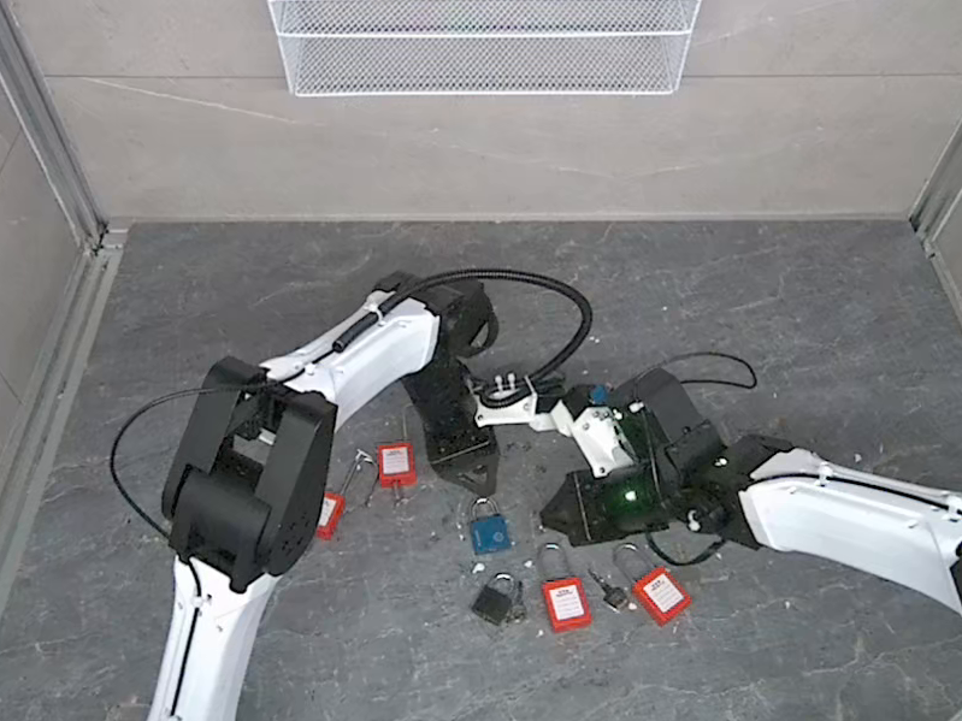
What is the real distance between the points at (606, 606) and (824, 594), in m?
0.227
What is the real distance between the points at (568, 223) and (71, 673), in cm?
80.3
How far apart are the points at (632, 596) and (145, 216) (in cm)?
84.9
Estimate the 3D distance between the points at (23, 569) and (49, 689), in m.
0.134
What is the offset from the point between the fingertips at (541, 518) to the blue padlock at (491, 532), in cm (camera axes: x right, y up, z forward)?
-4.9, -2.6, 4.4
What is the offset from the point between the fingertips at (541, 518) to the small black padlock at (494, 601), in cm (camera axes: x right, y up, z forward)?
-4.7, -8.6, 0.6
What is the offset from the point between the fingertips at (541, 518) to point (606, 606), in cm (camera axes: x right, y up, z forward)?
6.6, -9.0, 0.3
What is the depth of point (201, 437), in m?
0.590
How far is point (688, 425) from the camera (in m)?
0.725
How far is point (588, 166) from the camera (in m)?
1.200
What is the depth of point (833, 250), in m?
1.211
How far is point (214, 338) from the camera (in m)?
1.117
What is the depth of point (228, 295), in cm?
115.5
